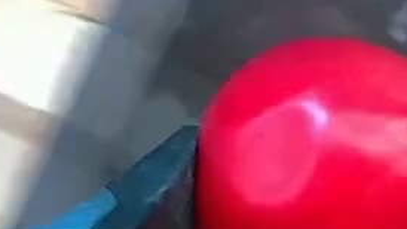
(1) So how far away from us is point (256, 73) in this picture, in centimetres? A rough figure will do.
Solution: 9 centimetres from the camera.
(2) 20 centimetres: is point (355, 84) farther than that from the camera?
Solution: Nope.
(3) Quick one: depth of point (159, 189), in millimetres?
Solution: Somewhere near 78 millimetres.
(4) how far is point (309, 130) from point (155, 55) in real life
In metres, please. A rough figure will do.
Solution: I get 0.09 metres.
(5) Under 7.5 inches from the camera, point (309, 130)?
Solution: Yep.
